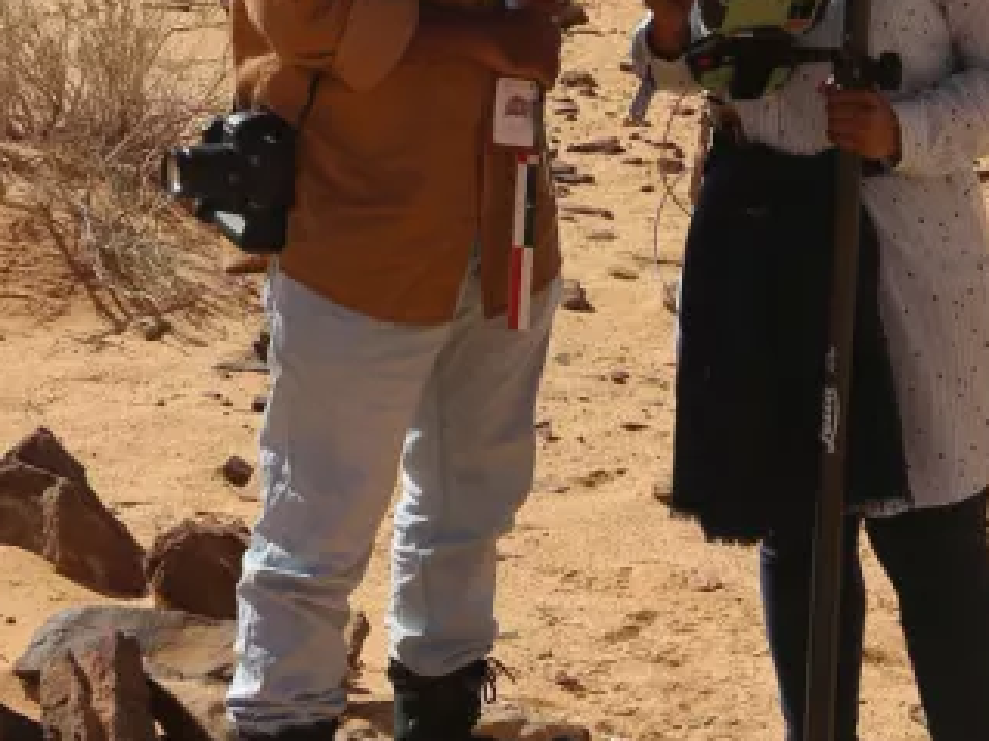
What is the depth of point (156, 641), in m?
4.230
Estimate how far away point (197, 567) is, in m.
4.570
